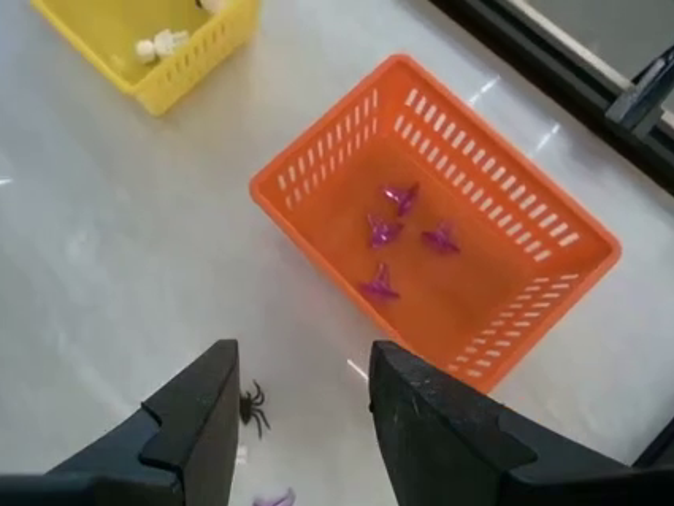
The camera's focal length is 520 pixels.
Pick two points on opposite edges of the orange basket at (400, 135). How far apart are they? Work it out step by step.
Actual size ≈ 15.1 cm
Opposite edges: (325, 114), (546, 330)
Size in pixels = √((546 − 325)² + (330 − 114)²) = 309 px
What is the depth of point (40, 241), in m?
0.321
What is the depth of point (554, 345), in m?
0.296
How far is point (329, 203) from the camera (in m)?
0.313
